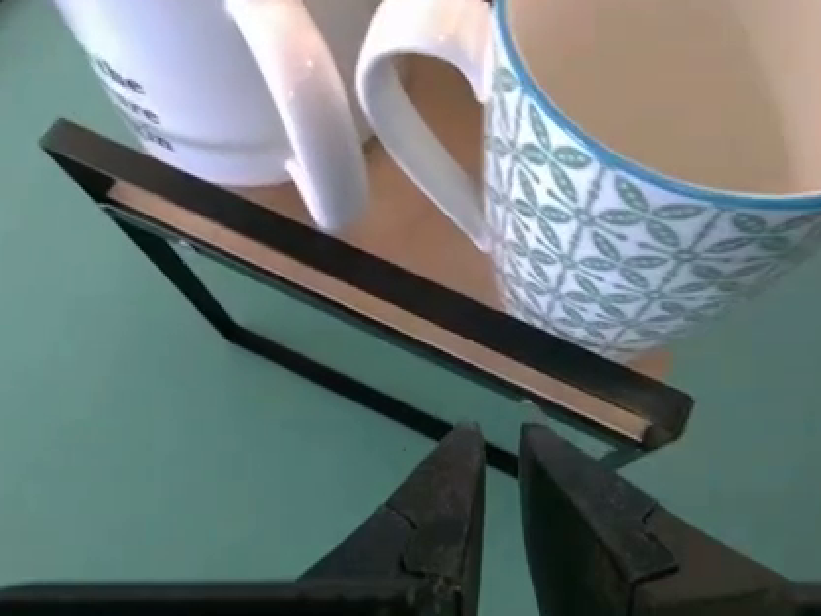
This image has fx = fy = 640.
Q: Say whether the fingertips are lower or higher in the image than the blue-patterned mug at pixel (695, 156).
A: The fingertips are lower in the image.
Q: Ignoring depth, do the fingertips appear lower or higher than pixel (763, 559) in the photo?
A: The fingertips are higher in the photo.
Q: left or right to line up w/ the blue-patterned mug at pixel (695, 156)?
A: Right, I think.
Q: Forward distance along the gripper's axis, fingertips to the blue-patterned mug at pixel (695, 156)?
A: It's 6.7 centimeters.
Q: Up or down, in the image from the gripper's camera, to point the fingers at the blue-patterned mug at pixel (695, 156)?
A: That's a move up.
